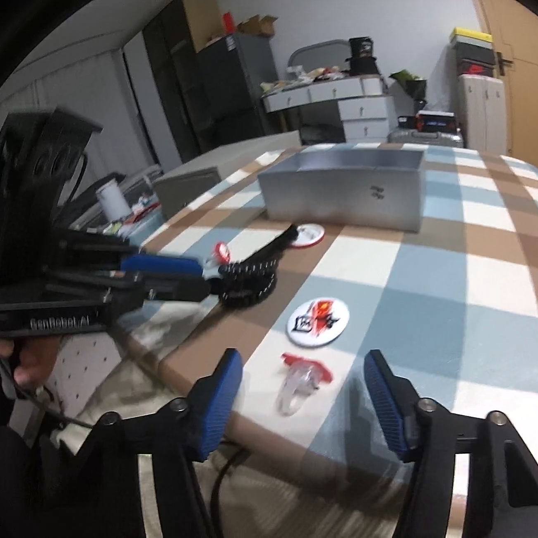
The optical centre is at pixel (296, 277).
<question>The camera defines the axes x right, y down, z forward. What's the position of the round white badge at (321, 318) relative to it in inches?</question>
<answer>(0.4, 0.8, 6.6)</answer>
